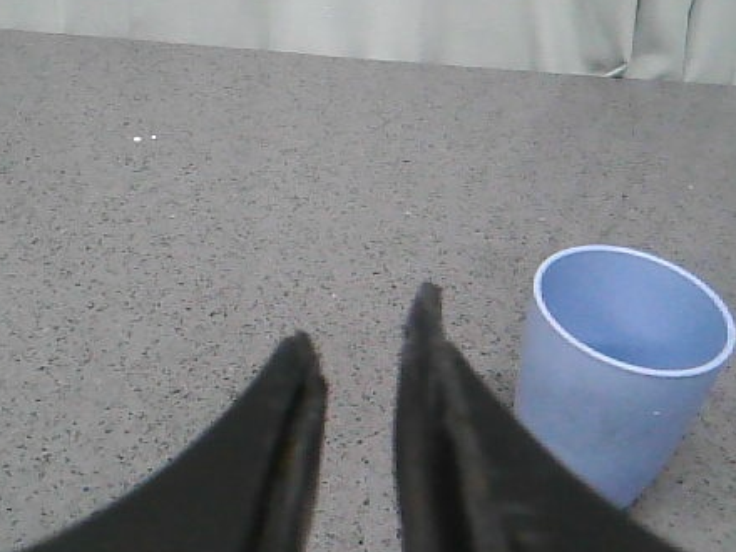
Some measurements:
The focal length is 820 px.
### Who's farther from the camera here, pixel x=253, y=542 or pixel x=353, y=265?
Pixel x=353, y=265, it's more distant.

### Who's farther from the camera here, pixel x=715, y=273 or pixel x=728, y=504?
Pixel x=715, y=273, it's more distant.

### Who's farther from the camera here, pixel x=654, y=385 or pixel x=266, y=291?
Pixel x=266, y=291, it's more distant.

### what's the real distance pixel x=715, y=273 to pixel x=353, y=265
roughly 23.8 cm

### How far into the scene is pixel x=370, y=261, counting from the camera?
The depth is 51.2 cm.

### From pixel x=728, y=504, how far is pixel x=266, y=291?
Roughly 26.1 cm.

